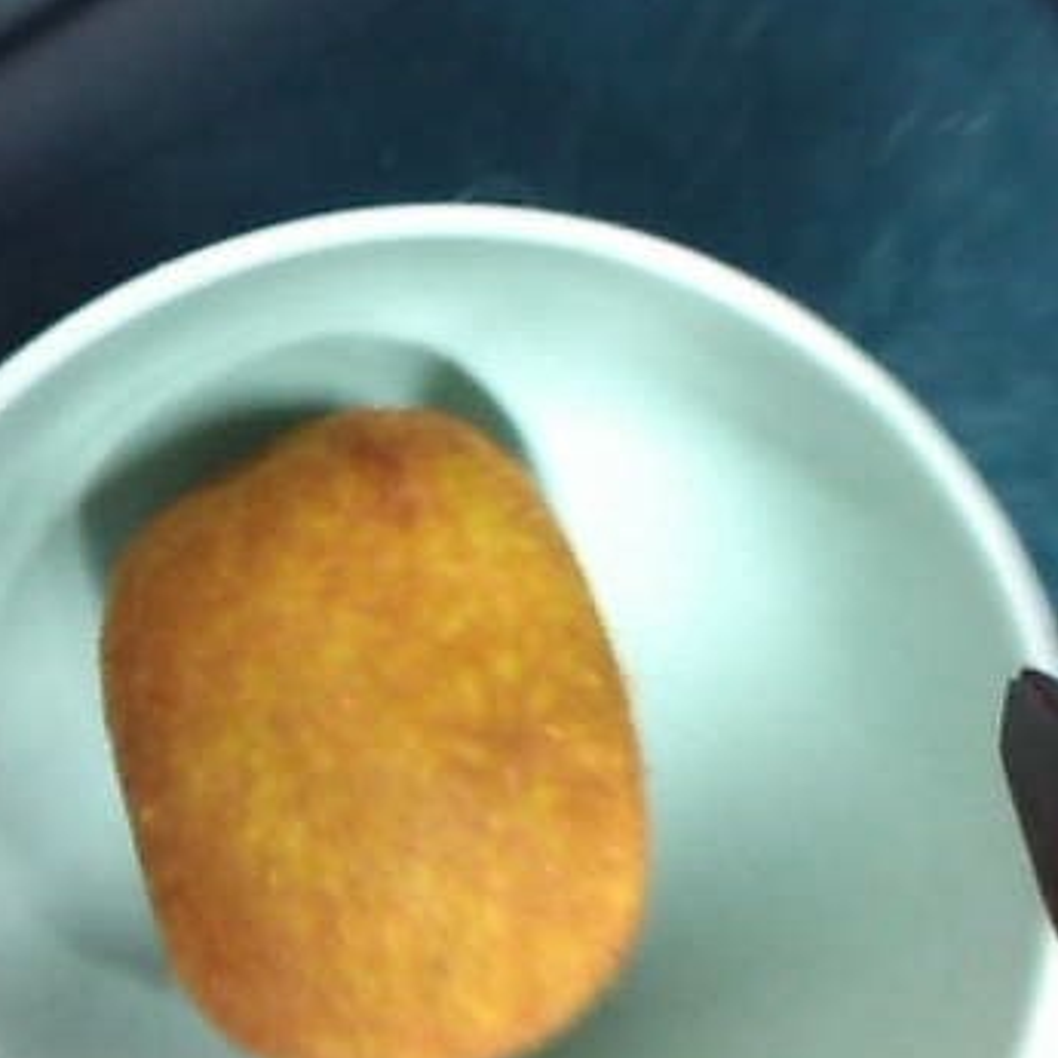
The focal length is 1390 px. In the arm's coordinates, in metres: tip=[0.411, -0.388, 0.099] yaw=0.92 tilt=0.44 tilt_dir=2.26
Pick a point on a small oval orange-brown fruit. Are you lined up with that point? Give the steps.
Small oval orange-brown fruit: pixel (375, 749)
Going straight down, the gripper lands at: (489, 692)
Offset right in the picture ≈ -0.011 m
Offset up in the picture ≈ -0.005 m
Picture right, in the arm's axes = (cos(yaw), sin(yaw)) = (cos(0.92), sin(0.92)) = (0.606, 0.796)
Picture up, in the arm's axes = (-sin(yaw), cos(yaw)) = (-0.796, 0.606)
Move = offset right × picture right + offset up × picture up = -0.011 × (0.606, 0.796) + (-0.005) × (-0.796, 0.606) = (-0.003, -0.012) m
New position = tip + move = (0.411, -0.388) + (-0.003, -0.012) = (0.408, -0.400) m
Distance to move = √((-0.003)² + (-0.012)²) = 0.012 m
Lined up (within 0.02 m)? 0.012 < 0.02, so yes
